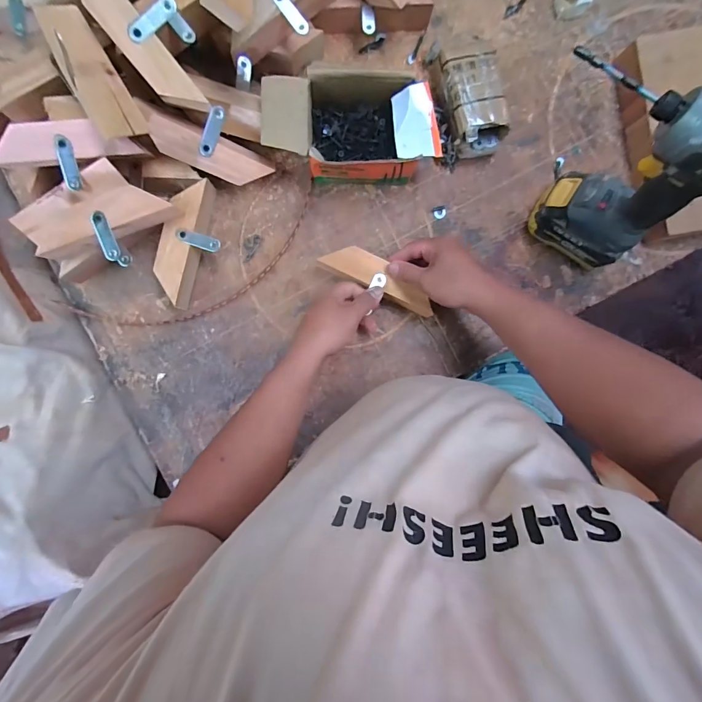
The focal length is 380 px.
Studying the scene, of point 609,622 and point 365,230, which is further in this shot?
point 365,230

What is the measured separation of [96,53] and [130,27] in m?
0.050

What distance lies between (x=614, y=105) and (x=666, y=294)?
1177mm

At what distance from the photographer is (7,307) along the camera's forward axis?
485 mm

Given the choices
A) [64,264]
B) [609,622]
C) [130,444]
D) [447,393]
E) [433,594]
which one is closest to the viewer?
[609,622]

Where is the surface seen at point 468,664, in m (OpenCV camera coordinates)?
(0.047, 0.124, 0.151)

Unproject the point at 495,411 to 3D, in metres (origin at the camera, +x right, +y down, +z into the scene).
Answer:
(0.115, 0.048, 0.300)

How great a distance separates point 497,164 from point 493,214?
6.8 cm

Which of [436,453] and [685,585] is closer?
[685,585]

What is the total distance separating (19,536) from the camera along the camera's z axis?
393 millimetres

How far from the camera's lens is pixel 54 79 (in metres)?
0.420

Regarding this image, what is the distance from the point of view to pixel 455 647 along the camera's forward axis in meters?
0.155

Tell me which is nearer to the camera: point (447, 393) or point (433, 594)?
point (433, 594)

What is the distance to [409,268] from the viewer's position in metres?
0.444

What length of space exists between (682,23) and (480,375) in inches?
22.34

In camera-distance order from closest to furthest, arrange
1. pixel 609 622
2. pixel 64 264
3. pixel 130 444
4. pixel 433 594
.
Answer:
pixel 609 622 < pixel 433 594 < pixel 64 264 < pixel 130 444

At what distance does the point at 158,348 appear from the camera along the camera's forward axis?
49.9 cm

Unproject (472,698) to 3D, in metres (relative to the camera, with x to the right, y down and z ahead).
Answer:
(0.045, 0.128, 0.140)

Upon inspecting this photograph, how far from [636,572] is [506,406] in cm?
16.3

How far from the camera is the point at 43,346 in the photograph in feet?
1.667

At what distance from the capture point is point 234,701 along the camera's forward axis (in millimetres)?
142

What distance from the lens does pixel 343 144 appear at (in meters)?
0.484

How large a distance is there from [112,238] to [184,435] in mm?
254
